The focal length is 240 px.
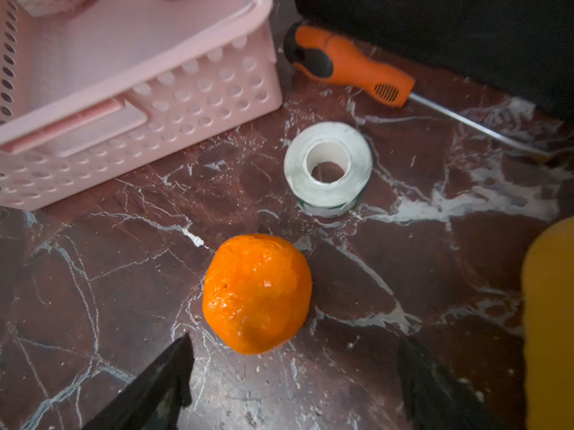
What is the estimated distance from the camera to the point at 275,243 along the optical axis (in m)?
0.137

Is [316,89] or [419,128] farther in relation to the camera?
[316,89]

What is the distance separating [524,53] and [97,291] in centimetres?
32.0

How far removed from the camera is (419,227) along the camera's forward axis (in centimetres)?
15.7

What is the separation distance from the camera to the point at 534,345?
119 millimetres

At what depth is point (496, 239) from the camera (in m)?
0.147

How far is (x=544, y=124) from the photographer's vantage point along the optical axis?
15.6 centimetres

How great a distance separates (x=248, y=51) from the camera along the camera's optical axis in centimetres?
13.5

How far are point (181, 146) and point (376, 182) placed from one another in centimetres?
15.2

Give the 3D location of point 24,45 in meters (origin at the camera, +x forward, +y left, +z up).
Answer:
(0.259, 0.277, 0.167)

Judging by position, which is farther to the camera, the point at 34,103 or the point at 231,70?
the point at 34,103

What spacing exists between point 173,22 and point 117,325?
0.260m

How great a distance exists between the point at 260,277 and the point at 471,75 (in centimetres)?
19.3

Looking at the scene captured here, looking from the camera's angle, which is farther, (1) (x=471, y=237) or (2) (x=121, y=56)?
(2) (x=121, y=56)

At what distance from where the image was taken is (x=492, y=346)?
0.443ft

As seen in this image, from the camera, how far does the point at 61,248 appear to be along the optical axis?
205 mm

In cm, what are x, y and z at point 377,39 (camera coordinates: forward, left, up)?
(18.4, -7.0, 12.7)

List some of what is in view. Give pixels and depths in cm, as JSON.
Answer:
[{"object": "orange-handled screwdriver", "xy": [349, 67], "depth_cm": 16.9}, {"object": "bare orange", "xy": [256, 292], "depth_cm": 12.8}, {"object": "white tape roll", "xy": [327, 167], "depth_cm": 17.9}, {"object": "yellow bowl", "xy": [569, 297], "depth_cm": 9.9}]
